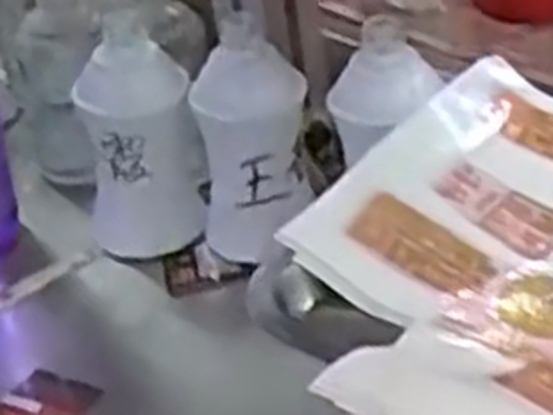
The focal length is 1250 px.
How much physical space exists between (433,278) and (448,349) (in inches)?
1.76

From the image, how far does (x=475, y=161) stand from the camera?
53.8cm

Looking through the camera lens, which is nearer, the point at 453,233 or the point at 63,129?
the point at 453,233

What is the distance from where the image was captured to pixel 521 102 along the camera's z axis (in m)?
0.562

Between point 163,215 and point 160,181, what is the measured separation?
0.017 m

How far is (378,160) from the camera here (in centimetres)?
52.6

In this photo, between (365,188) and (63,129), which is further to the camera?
(63,129)

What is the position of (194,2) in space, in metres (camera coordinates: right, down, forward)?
(-0.042, -0.106, 0.642)

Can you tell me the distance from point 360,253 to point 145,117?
14.0cm

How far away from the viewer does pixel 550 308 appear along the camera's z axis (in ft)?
1.572

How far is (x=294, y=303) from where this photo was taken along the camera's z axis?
18.93 inches

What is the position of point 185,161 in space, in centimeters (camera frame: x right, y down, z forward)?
(-4.4, -2.2, 60.1)

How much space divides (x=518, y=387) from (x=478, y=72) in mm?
184

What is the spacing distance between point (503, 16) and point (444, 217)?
0.839ft

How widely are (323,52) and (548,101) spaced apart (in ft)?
0.437

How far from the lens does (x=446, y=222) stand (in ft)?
1.681

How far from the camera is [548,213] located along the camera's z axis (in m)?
0.517

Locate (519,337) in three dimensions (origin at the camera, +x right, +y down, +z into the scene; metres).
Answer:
(0.091, 0.048, 0.465)

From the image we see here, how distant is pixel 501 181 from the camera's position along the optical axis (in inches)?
20.84

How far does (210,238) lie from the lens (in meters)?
0.617
